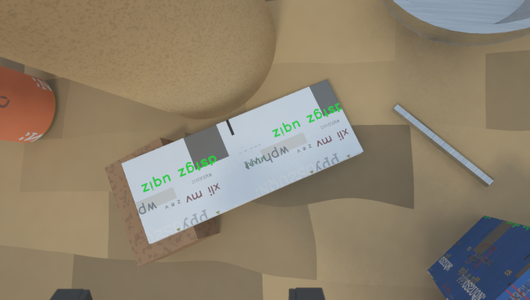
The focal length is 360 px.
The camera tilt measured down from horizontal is 73°.
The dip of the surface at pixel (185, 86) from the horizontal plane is 89°.
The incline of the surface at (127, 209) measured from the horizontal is 0°.
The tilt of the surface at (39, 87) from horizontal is 90°.
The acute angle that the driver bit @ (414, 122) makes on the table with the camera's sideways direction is 44°.
